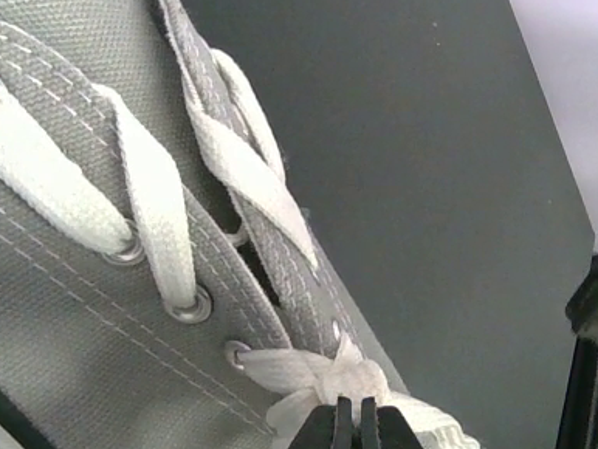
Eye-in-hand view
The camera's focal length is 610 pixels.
the spot at pixel x=496, y=448 depth estimate (inches):
11.9
farther of the spot at pixel x=581, y=339 and the spot at pixel x=315, y=438:
spot at pixel x=581, y=339
depth at the spot at pixel x=450, y=277 (inches):
12.0
